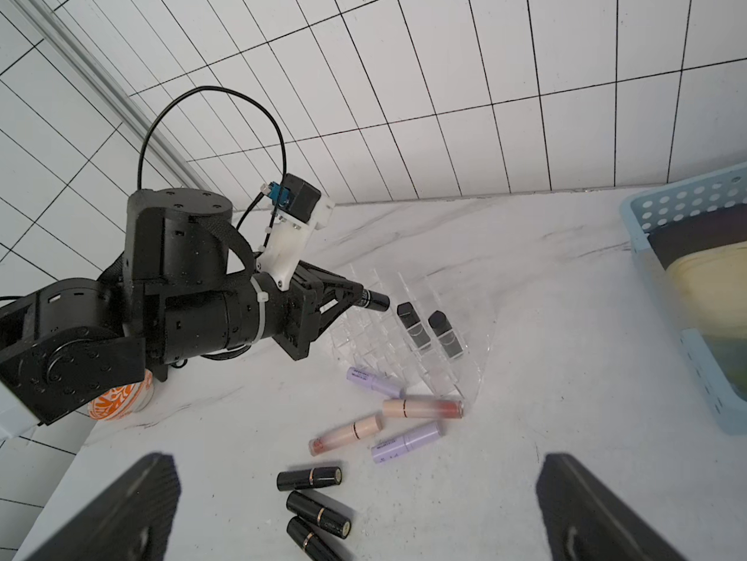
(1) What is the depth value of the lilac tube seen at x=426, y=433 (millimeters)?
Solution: 435
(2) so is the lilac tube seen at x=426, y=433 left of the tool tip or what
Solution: no
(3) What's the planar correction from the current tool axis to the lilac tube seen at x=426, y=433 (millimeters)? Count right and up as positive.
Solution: (74, -277)
